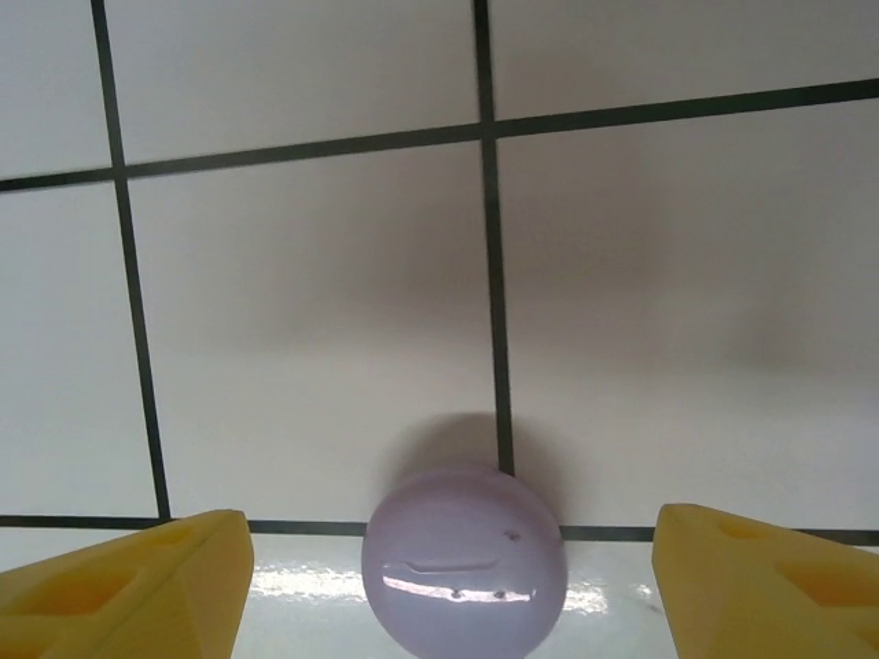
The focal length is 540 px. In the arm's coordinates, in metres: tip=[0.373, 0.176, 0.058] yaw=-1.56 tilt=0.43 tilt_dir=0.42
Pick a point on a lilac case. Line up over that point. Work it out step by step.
Lilac case: at (464, 556)
Going straight down, the gripper lands at: (476, 468)
Offset right in the image ≈ -0.002 m
Offset up in the image ≈ -0.019 m
Image right, in the arm's axes = (cos(yaw), sin(yaw)) = (cos(-1.56), sin(-1.56)) = (0.011, -1.000)
Image up, in the arm's axes = (-sin(yaw), cos(yaw)) = (1.000, 0.011)
Move = offset right × image right + offset up × image up = -0.002 × (0.011, -1.000) + (-0.019) × (1.000, 0.011) = (-0.019, 0.002) m
New position = tip + move = (0.373, 0.176) + (-0.019, 0.002) = (0.354, 0.178) m
Distance to move = √((-0.019)² + 0.002²) = 0.019 m
Lined up already (within 0.02 m)? 0.019 < 0.02, so yes
